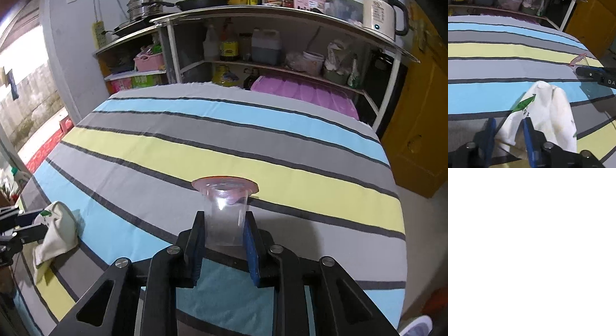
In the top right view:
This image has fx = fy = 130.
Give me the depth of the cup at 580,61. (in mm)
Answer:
271
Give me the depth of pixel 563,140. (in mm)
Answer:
119
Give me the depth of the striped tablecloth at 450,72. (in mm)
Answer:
147
